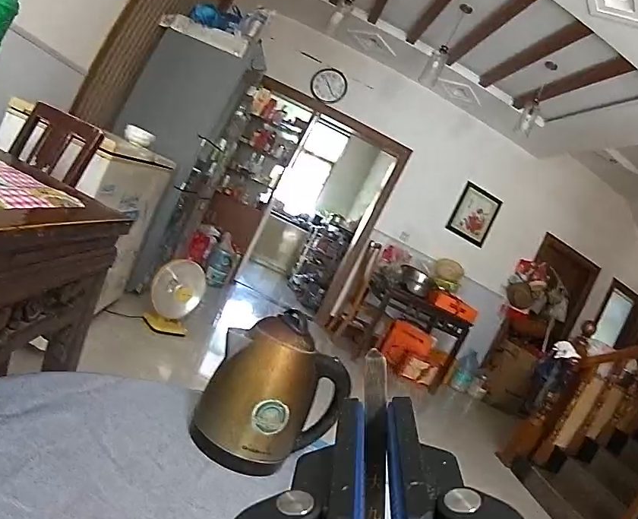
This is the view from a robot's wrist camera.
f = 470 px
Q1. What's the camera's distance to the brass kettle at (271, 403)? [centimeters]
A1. about 60 centimeters

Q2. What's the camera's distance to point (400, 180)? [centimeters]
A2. about 471 centimeters

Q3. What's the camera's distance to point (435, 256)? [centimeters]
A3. about 480 centimeters

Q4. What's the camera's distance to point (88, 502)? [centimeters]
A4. about 39 centimeters

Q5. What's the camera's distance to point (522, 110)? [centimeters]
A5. about 390 centimeters

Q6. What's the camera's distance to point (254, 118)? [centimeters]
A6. about 461 centimeters

